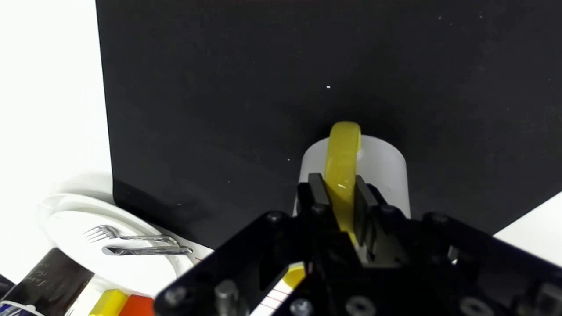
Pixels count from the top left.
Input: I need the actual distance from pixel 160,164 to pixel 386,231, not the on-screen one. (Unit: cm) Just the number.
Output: 26.8
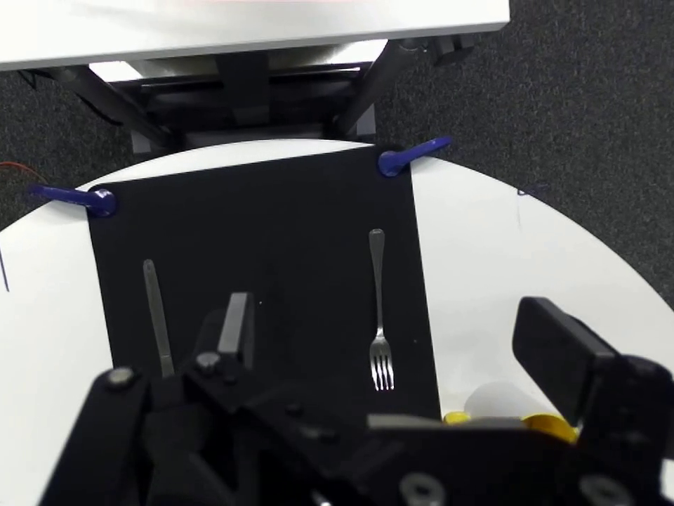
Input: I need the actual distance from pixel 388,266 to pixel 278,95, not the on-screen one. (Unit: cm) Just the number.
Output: 67.0
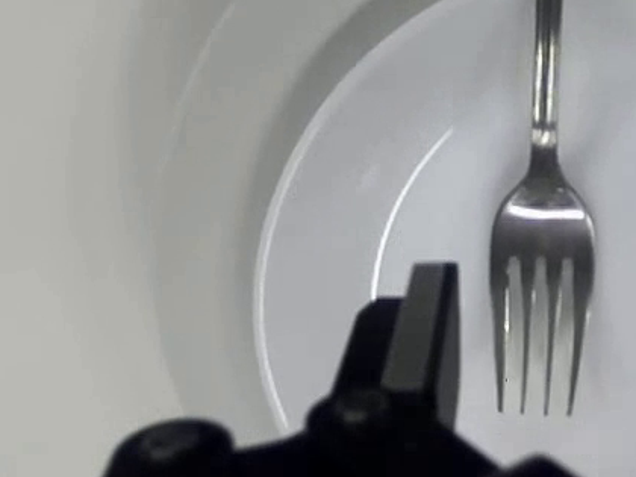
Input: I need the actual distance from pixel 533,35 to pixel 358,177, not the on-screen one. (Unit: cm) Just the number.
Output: 5.1
